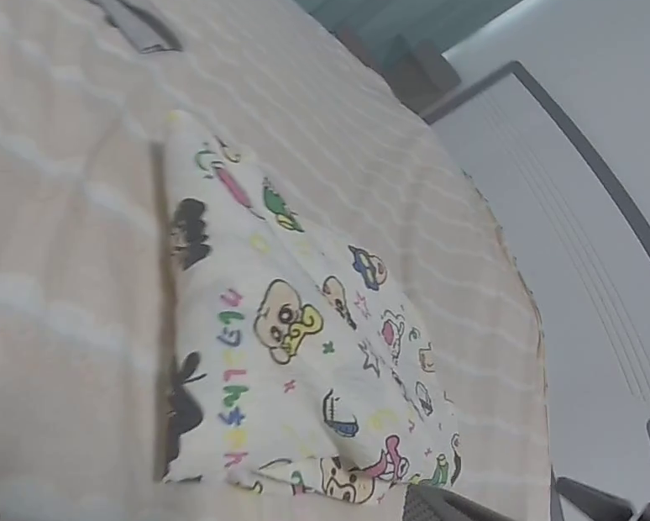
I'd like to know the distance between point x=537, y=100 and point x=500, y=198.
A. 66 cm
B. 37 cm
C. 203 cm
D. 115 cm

B.

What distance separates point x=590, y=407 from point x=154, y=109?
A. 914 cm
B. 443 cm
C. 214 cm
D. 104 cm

D.

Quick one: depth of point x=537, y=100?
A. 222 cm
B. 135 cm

B.

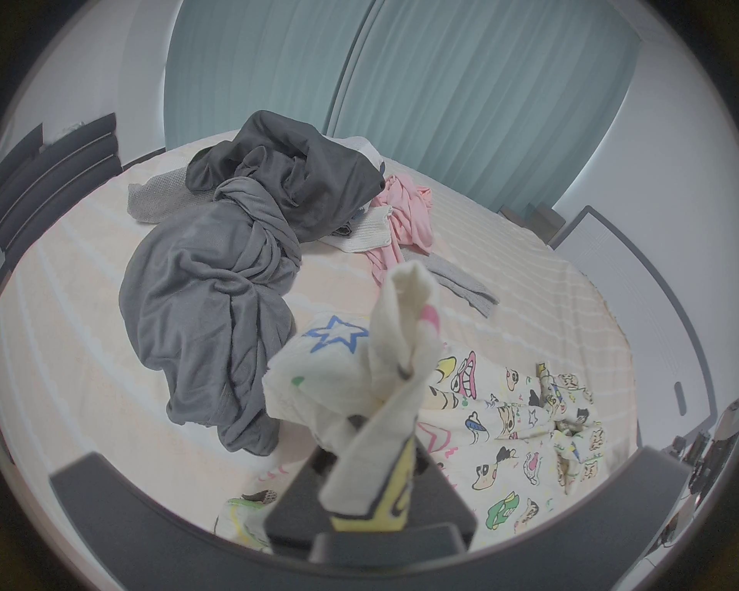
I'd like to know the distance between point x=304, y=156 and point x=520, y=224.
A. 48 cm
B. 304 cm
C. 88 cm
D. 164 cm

D.

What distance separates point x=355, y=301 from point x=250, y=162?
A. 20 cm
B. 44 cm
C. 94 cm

A.

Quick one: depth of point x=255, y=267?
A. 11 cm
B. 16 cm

B.

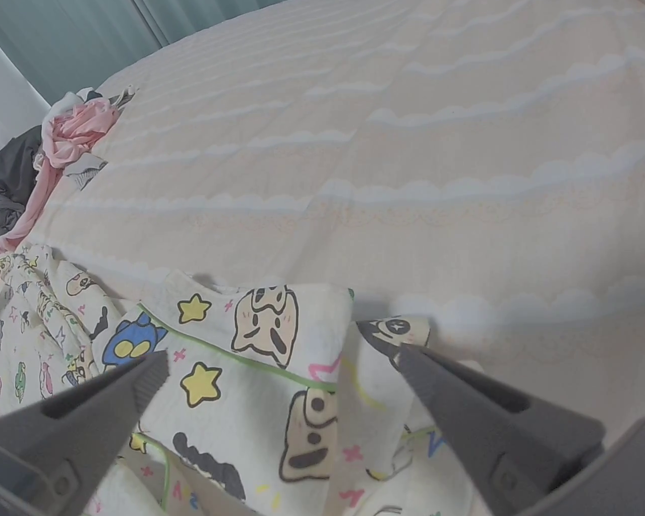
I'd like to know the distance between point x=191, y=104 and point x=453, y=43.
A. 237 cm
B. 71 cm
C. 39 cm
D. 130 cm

C.

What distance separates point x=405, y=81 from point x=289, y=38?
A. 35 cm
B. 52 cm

A.

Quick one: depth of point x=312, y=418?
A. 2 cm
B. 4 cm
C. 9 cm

C.

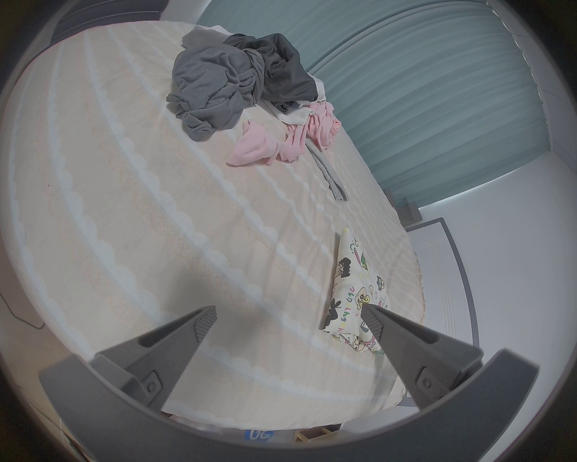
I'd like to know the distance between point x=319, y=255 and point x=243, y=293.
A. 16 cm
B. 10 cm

A.

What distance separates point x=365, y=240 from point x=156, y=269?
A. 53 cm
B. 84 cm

A.

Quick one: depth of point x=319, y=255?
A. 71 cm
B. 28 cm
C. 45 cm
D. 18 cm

B.

